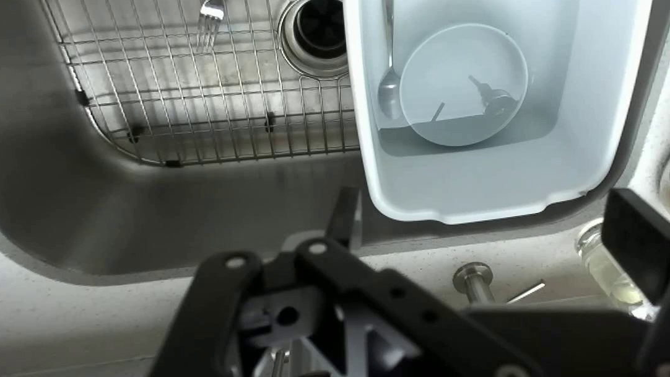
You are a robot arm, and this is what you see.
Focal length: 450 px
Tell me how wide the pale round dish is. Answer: Approximately 16.7 cm.
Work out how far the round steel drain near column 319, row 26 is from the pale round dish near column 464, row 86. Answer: Approximately 21.8 cm.
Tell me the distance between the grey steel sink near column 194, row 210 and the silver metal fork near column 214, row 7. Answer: Approximately 26.7 cm.
